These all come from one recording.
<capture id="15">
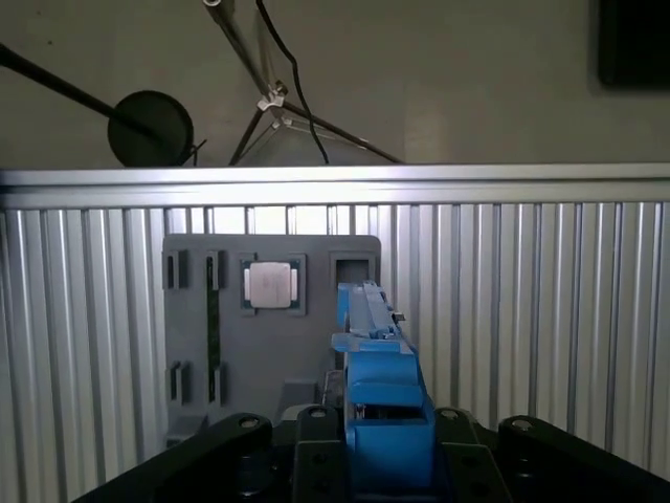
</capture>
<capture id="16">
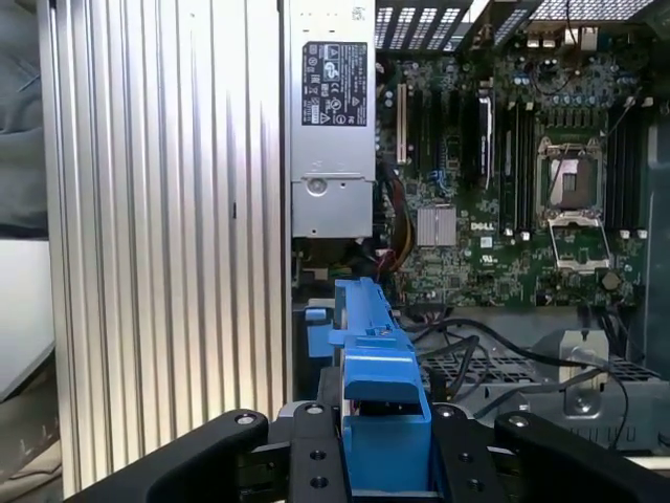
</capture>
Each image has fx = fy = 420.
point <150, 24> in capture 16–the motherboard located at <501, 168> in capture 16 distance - 44.3 centimetres.
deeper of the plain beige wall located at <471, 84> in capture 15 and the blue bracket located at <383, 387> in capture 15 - The plain beige wall.
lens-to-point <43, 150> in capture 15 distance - 116.9 centimetres.
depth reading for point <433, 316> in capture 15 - 40.8 centimetres.
